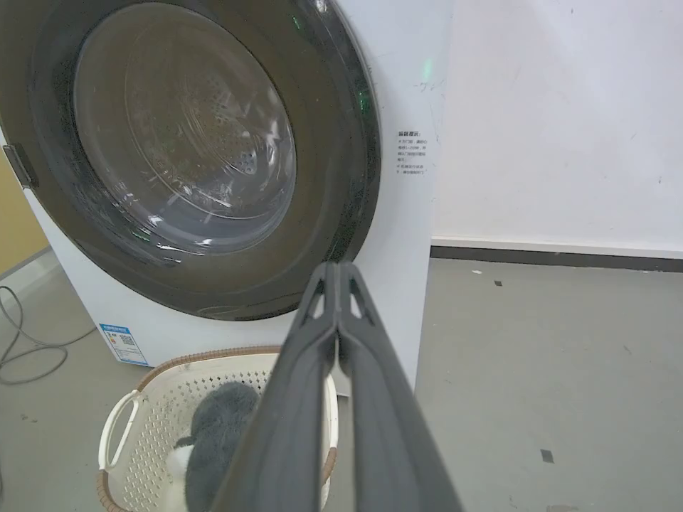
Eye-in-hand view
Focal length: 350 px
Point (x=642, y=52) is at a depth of 0.691 m.
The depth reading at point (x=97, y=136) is 0.455 m.
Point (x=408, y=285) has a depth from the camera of 0.466 m.
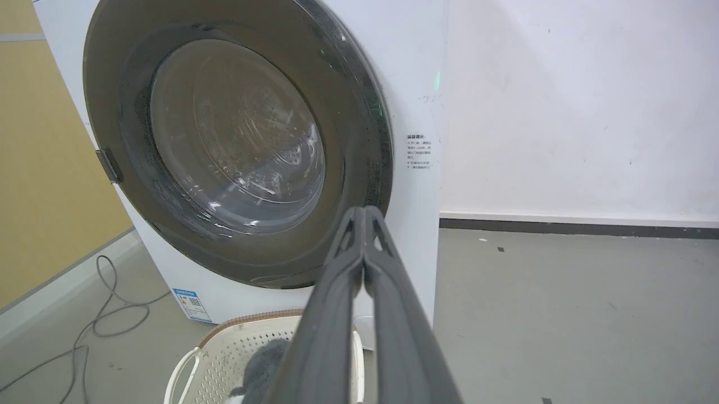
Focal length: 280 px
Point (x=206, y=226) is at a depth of 0.492 m.
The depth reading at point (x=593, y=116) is 0.727 m.
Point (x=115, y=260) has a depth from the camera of 1.015 m.
